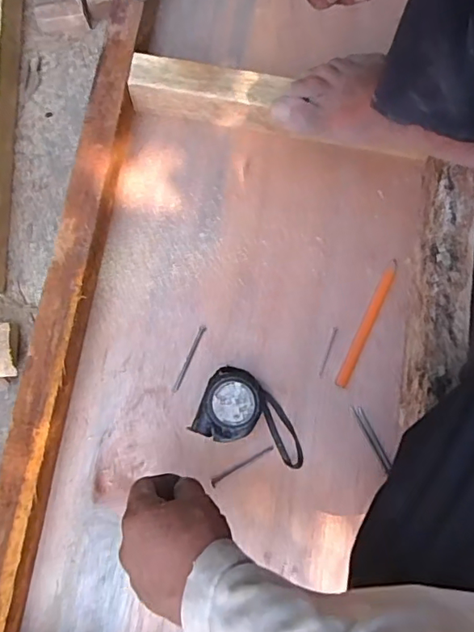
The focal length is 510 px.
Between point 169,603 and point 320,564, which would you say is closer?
point 169,603

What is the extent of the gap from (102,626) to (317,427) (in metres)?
0.278

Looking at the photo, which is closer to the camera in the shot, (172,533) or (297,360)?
(172,533)

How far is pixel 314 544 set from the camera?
1.703ft

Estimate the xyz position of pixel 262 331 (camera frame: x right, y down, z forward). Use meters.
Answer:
(0.025, 0.013, 0.543)

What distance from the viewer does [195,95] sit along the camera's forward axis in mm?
515

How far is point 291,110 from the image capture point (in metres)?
0.489

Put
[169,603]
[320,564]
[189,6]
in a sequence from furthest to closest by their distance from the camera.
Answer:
[189,6]
[320,564]
[169,603]

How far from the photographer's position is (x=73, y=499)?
20.13 inches

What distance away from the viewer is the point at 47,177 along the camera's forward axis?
1.966 feet

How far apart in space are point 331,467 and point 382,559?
175 mm

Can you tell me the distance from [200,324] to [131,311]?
0.075 metres

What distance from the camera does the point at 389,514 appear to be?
0.368 meters

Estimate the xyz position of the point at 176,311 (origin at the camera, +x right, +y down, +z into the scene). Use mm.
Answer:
(-65, -7, 539)

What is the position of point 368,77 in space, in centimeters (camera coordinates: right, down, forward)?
(12.9, -23.6, 48.9)

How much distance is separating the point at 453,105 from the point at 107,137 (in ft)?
1.047

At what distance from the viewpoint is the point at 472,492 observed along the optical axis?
0.320 metres

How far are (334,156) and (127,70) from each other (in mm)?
248

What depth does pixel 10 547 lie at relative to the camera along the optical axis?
45.0 centimetres

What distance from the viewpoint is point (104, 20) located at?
625 millimetres

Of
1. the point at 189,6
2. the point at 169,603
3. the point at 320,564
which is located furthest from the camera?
the point at 189,6

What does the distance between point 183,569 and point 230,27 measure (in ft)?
1.892
